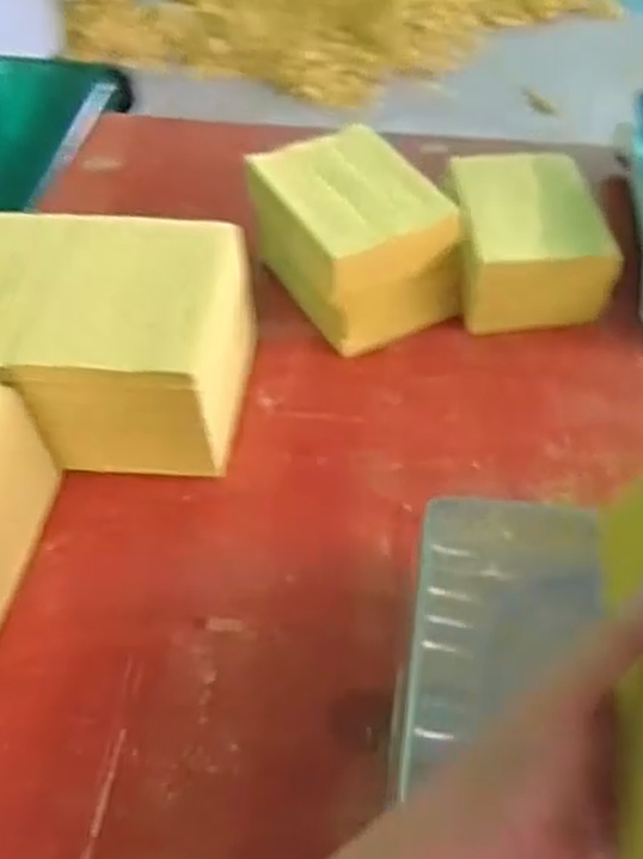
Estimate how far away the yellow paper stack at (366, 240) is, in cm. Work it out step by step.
Edges: (329, 133), (388, 344)
Physical size ≈ 19.1 cm
Size in pixels = √((388 − 329)² + (344 − 133)²) = 219 px
Focal length ≈ 890 px
Depth = focal length × physical size ÷ size in pixels = 890 × 19.1 ÷ 219 = 77.6 cm
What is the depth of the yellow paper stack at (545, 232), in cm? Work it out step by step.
Edges: (534, 152), (534, 329)
Physical size ≈ 15.8 cm
Size in pixels = 329 − 152 = 177 px
Depth = focal length × physical size ÷ size in pixels = 890 × 15.8 ÷ 177 = 79.4 cm
